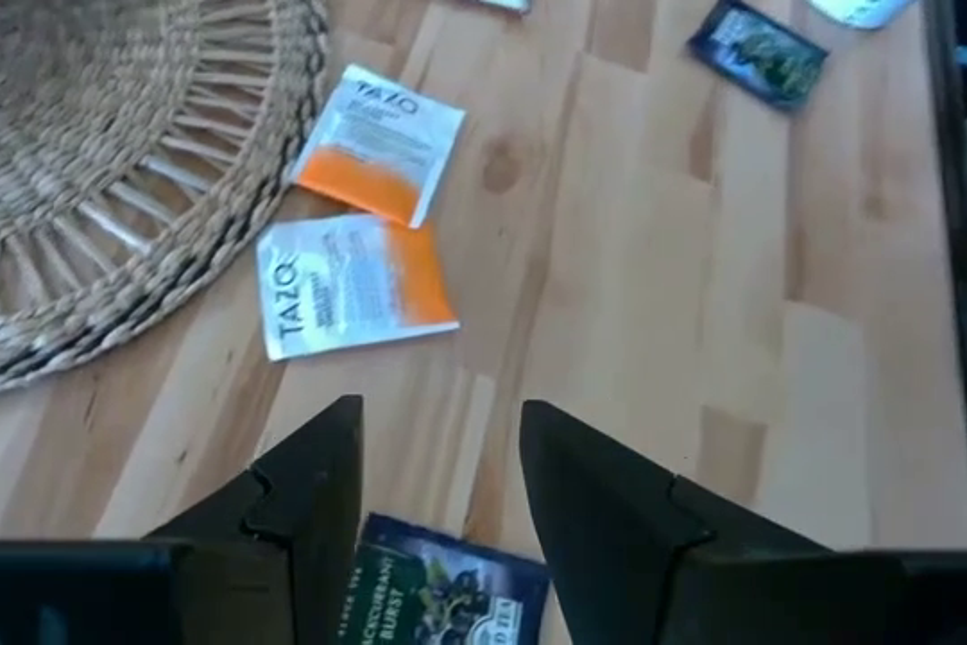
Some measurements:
(1) Report fingertip-to-dark sachet near 427,601 range. I need it in centimetres.
Solution: 13.2
